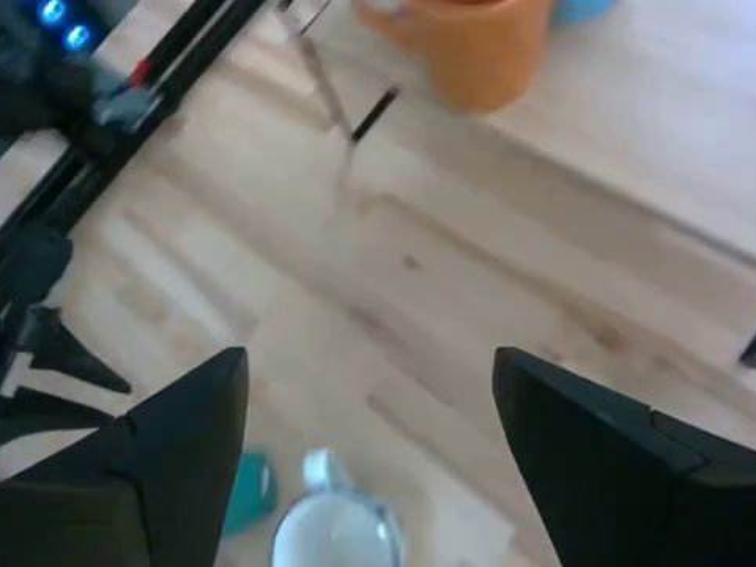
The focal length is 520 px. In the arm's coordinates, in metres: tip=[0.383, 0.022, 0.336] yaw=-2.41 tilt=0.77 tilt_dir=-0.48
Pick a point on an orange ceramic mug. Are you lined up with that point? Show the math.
Orange ceramic mug: pixel (476, 38)
Where the gripper would land if lowered straight down: (484, 440)
Offset right in the picture ≈ 0.028 m
Offset up in the picture ≈ 0.194 m
Picture right, in the arm's axes = (cos(yaw), sin(yaw)) = (cos(-2.41), sin(-2.41)) = (-0.744, -0.668)
Picture up, in the arm's axes = (-sin(yaw), cos(yaw)) = (0.668, -0.744)
Move = offset right · picture right + offset up · picture up = 0.028 · (-0.744, -0.668) + 0.194 · (0.668, -0.744) = (0.109, -0.163) m
Goal = tip + move = (0.383, 0.022) + (0.109, -0.163) = (0.492, -0.141) m
Length of the move = √(0.109² + (-0.163)²) = 0.196 m
Lined up (within 0.02 m)? 0.196 ≥ 0.02, so no
